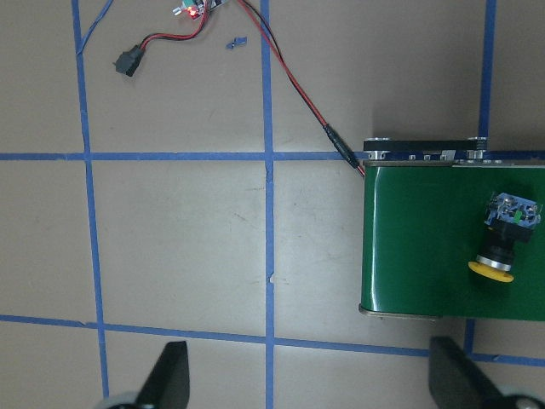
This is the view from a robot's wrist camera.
Is the yellow cap @ [481, 268] left or right of the robot hand? Answer: right
How far does the TCP still need to travel forward to reach the level of the yellow cap @ [481, 268]? Answer: ~20.9 cm
